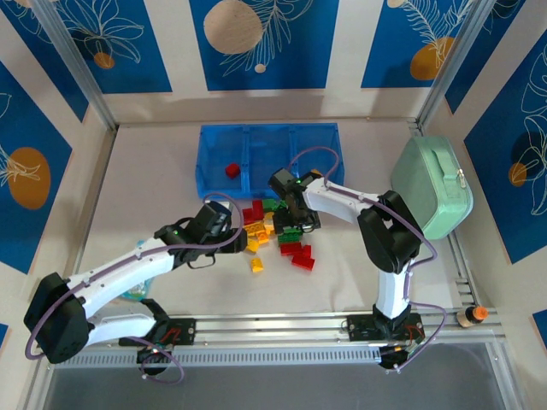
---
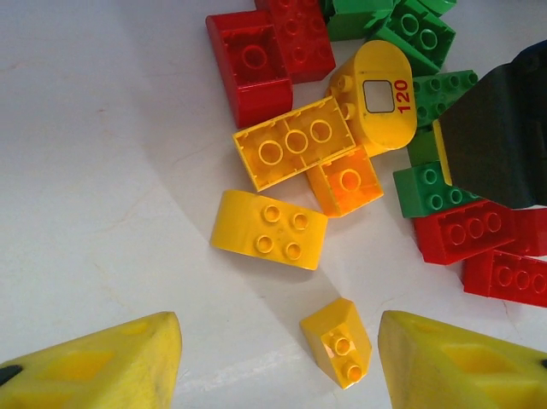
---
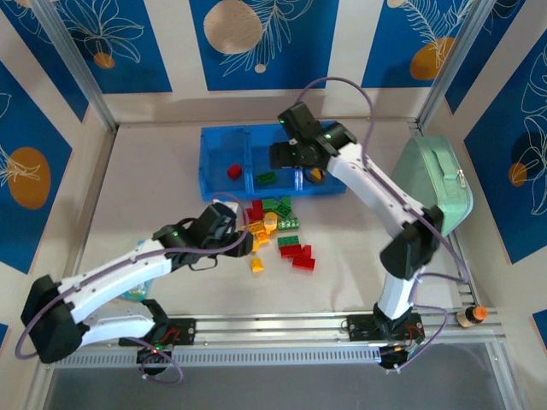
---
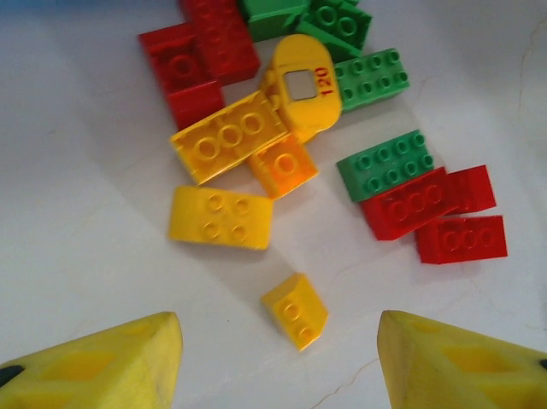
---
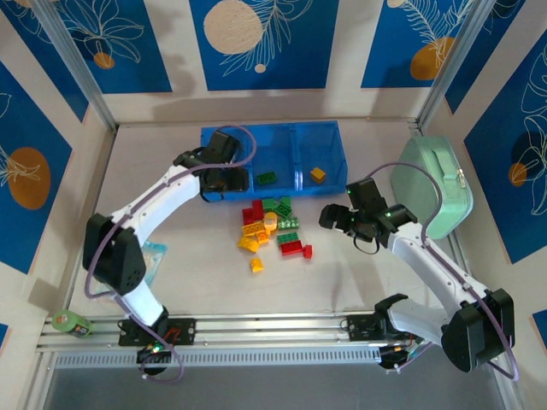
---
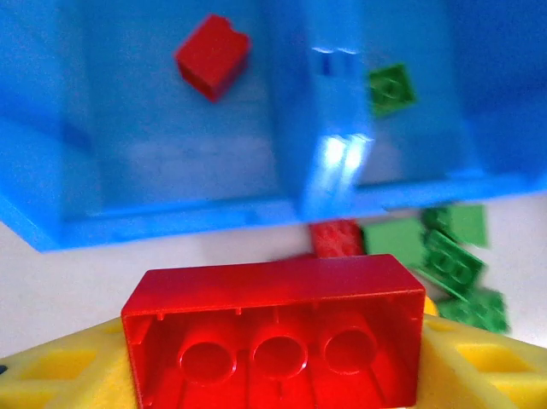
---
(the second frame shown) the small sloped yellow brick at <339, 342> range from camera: 0.171 m
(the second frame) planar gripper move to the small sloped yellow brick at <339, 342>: 0.032 m to the right; 0.066 m down
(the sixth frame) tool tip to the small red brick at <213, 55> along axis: 0.161 m
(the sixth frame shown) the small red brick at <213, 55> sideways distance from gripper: 0.041 m to the left
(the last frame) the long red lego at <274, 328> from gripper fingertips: 0.026 m
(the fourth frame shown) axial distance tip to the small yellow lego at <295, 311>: 0.075 m
